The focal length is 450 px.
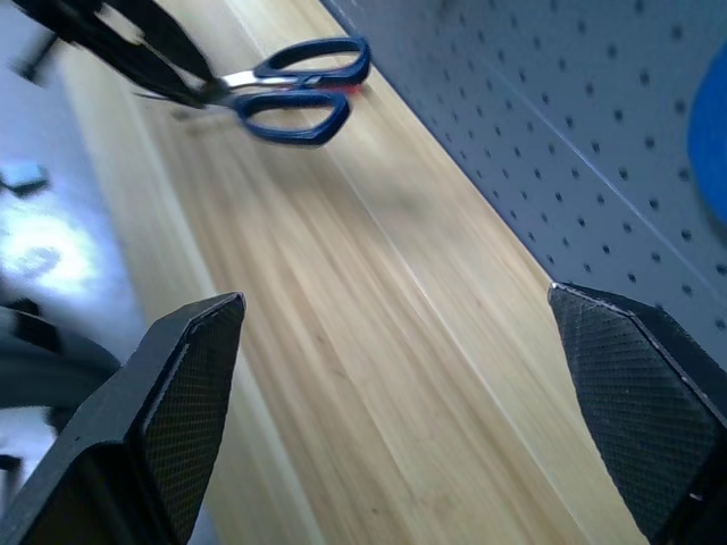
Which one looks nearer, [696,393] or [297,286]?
[696,393]

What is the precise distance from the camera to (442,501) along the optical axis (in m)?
0.27

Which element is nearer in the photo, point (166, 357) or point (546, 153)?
point (166, 357)

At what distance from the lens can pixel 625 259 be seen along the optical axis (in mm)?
298

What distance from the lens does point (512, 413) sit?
0.30m

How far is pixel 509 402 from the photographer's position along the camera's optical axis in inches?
11.93

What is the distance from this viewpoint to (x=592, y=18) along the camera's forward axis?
24.8 centimetres

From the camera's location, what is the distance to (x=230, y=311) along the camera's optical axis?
0.09 metres

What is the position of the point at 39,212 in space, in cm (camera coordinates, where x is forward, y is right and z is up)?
(113.3, -84.7, 14.9)

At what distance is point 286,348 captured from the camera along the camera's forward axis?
12.02 inches

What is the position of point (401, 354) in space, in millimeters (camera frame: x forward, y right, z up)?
(311, 27, -59)

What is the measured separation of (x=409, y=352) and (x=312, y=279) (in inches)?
3.51

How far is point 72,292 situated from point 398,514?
1052 mm

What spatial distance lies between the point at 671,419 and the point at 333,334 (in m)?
0.26

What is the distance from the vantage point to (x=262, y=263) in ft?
1.10

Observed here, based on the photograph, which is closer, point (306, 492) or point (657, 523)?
point (657, 523)

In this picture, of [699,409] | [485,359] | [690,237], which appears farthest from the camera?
[485,359]

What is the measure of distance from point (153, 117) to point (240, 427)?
0.29m

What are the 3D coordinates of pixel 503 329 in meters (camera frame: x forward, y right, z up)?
(0.330, 0.104, -0.044)

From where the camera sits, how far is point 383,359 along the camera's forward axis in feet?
1.01

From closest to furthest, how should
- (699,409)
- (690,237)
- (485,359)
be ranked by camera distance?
(699,409) < (690,237) < (485,359)

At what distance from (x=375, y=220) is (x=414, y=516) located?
21.6 centimetres

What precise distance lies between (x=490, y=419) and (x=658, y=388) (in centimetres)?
24.6
